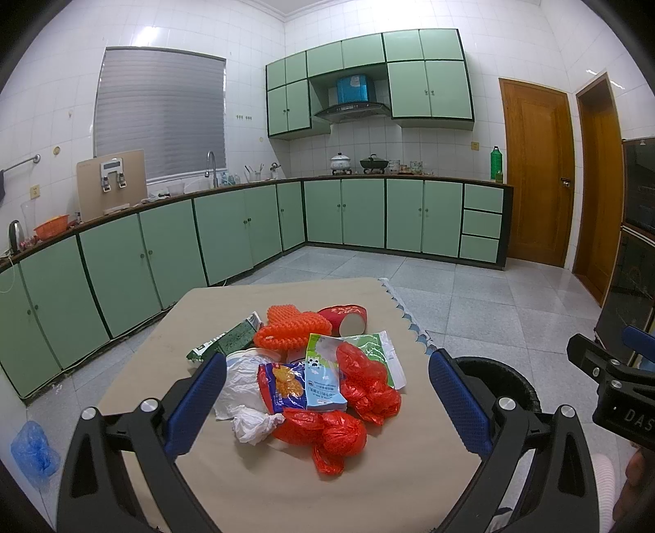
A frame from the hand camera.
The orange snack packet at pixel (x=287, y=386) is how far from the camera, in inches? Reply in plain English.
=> The orange snack packet at pixel (x=287, y=386) appears at a camera distance of 11.9 inches.
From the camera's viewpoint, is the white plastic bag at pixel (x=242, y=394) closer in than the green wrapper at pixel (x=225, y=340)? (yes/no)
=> Yes.
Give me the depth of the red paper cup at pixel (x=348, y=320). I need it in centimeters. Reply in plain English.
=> The red paper cup at pixel (x=348, y=320) is at a depth of 41.6 centimeters.
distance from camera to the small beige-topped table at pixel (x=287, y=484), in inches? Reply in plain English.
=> The depth of the small beige-topped table at pixel (x=287, y=484) is 7.7 inches.
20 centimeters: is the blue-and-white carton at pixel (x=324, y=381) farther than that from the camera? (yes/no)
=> Yes.
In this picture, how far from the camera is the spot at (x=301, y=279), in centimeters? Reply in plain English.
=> From the lens, the spot at (x=301, y=279) is about 199.6 centimeters away.
